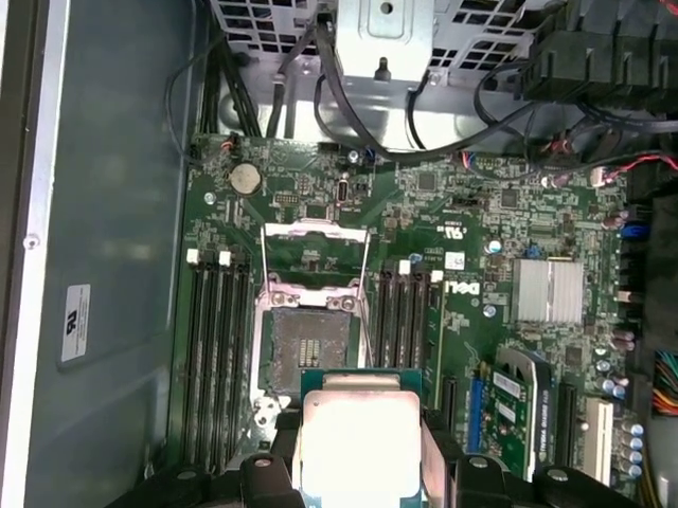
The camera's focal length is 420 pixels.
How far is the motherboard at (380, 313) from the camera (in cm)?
28.7
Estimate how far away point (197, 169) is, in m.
0.284
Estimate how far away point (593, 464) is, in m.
0.276
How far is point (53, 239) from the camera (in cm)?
15.0
